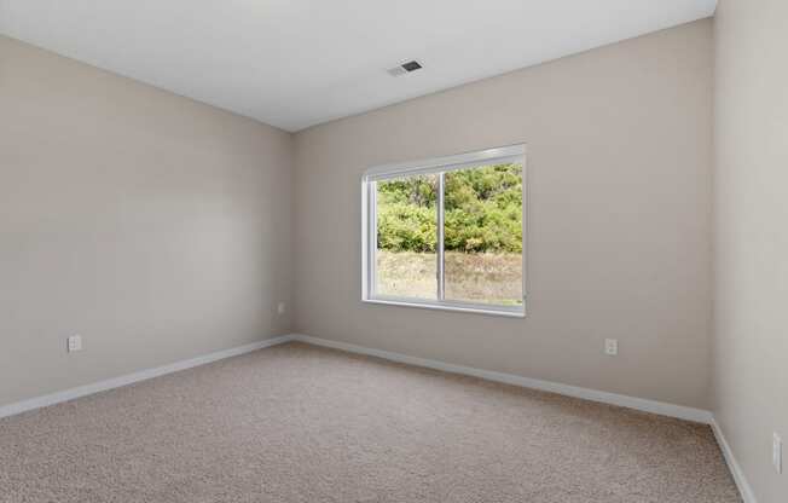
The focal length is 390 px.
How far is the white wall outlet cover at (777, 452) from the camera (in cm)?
142.9
